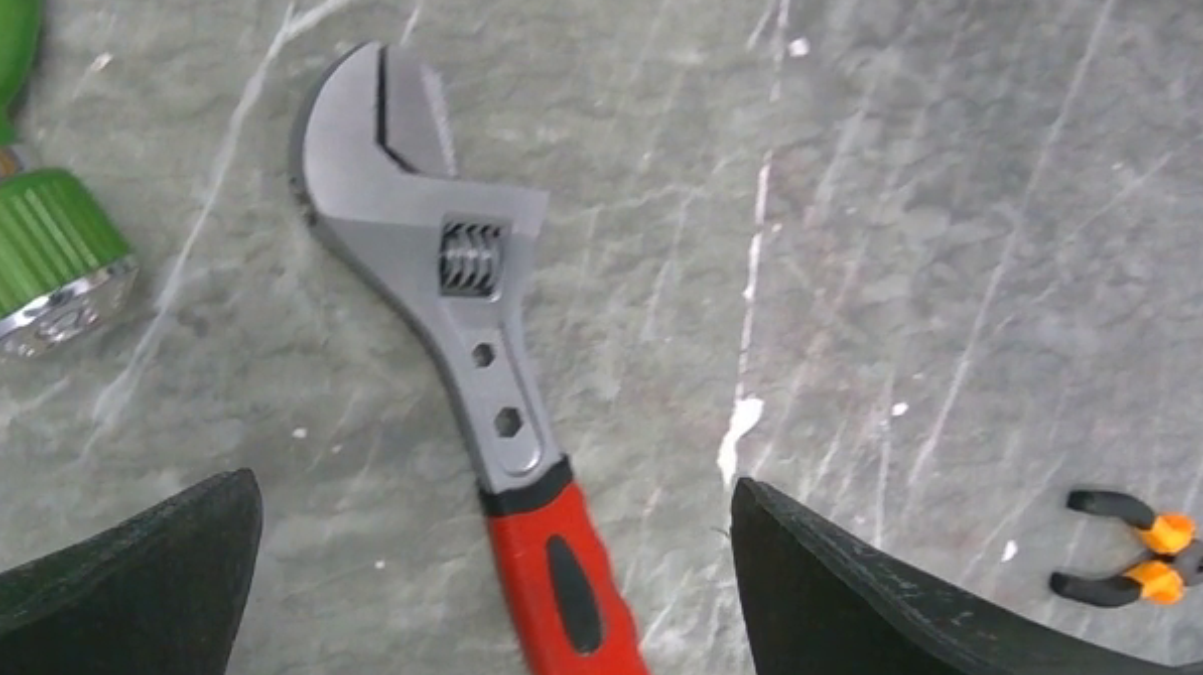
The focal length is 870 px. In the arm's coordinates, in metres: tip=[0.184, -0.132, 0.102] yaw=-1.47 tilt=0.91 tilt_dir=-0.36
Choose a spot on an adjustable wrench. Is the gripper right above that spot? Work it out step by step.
Adjustable wrench: at (432, 234)
Spot straight below the gripper: (323, 424)
Gap right in the image ≈ 0.024 m
Gap up in the image ≈ 0.050 m
Image right, in the arm's axes = (cos(yaw), sin(yaw)) = (cos(-1.47), sin(-1.47)) = (0.101, -0.995)
Image up, in the arm's axes = (-sin(yaw), cos(yaw)) = (0.995, 0.101)
Move = gap right × image right + gap up × image up = 0.024 × (0.101, -0.995) + 0.050 × (0.995, 0.101) = (0.052, -0.019) m
New position = tip + move = (0.184, -0.132) + (0.052, -0.019) = (0.236, -0.151) m
Length of the move = √(0.052² + (-0.019)²) = 0.055 m
Lined up (within 0.02 m)? 0.055 ≥ 0.02, so no
